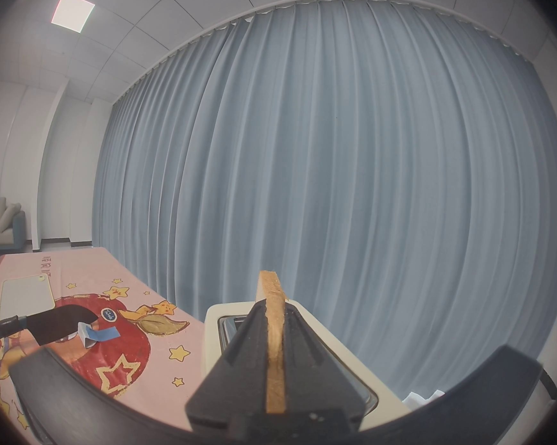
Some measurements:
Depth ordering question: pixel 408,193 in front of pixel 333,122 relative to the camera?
yes
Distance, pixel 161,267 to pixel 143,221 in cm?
Somewhere around 49 cm.
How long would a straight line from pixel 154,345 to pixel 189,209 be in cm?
About 87 cm apart.
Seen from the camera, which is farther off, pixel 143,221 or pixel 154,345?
Pixel 143,221 is further away.
